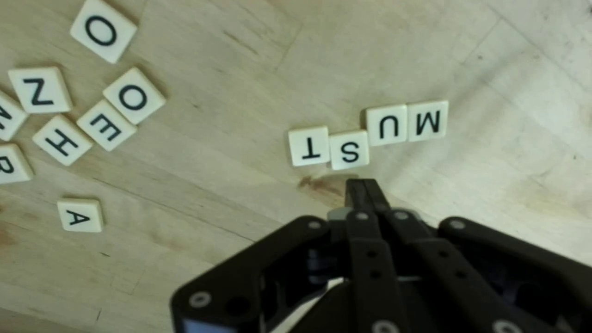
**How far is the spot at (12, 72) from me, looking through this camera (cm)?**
13.7 cm

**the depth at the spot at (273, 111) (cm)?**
15.7 cm

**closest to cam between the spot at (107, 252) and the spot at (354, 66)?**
the spot at (354, 66)

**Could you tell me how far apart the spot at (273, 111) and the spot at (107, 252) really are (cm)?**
12.7 cm

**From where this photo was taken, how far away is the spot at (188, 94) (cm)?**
15.0 cm

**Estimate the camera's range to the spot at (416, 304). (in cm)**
8.6 cm

